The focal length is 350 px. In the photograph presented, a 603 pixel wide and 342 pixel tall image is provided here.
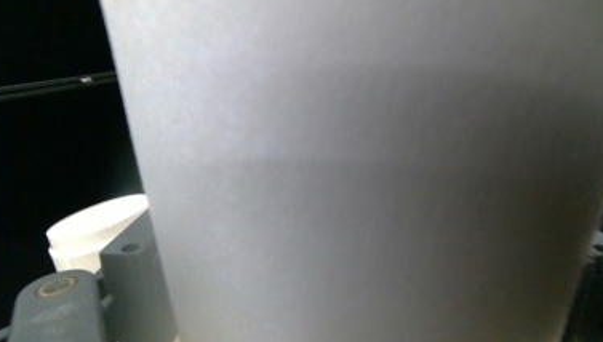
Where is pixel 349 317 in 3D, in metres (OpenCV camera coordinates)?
(0.007, 0.022, 0.052)

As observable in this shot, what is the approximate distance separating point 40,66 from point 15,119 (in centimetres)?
18.6

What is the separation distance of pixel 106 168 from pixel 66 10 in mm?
524

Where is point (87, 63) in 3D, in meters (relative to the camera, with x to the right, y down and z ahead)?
(-0.726, -0.366, 1.209)

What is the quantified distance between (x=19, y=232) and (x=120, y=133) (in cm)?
43.2

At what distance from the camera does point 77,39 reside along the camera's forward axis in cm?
118.4

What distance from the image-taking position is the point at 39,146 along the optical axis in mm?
1079

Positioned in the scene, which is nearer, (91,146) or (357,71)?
(357,71)

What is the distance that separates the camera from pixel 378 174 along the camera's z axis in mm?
45

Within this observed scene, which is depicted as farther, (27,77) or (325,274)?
(27,77)

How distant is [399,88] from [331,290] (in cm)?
3.0

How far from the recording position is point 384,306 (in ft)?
0.167

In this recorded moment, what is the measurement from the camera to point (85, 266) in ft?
0.636

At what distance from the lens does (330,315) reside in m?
0.052

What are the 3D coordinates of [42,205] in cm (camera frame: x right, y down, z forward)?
(-78.5, 10.5, 107.6)

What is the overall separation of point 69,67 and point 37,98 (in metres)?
0.149

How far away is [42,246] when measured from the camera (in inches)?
42.14

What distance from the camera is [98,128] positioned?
3.993 feet

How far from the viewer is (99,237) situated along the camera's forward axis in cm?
19.7

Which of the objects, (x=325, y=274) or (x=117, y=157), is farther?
(x=117, y=157)

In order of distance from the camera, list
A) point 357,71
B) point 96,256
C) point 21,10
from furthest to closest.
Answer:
1. point 21,10
2. point 96,256
3. point 357,71

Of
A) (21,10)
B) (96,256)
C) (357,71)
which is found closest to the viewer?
(357,71)

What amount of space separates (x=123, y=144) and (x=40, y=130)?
24.9 centimetres
